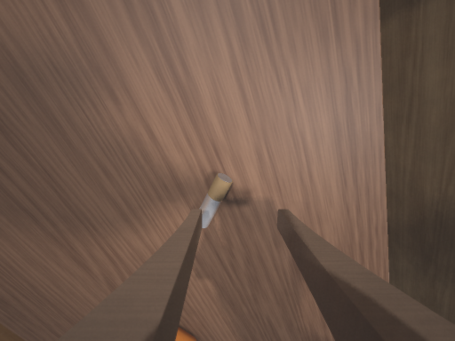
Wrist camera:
To bring the jaws onto the battery at pixel x=214, y=197 vertically in the wrist view, the gripper should travel 0.8 centimetres up.
To bring the jaws onto the spot at x=264, y=139 vertically in the wrist view, the gripper should travel 5.3 centimetres up.
To bring the jaws onto the spot at x=159, y=160 vertically in the wrist view, the gripper should travel 3.7 centimetres up.
To bring the jaws onto the spot at x=314, y=121 vertically in the wrist view, the gripper should travel 6.7 centimetres up.
The depth at the battery at pixel x=214, y=197 is 13.5 centimetres.
